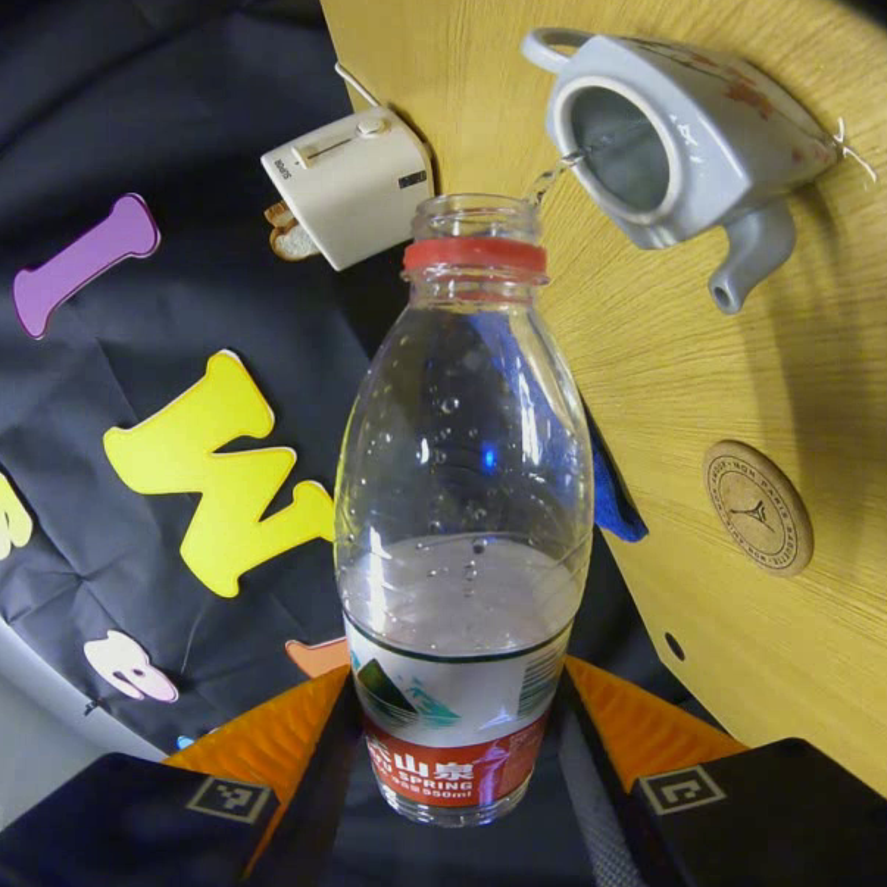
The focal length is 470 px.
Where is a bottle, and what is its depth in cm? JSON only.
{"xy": [465, 465], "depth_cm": 8.8}
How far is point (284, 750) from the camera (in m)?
0.08
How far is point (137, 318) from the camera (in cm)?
53.0
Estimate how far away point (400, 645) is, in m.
0.09
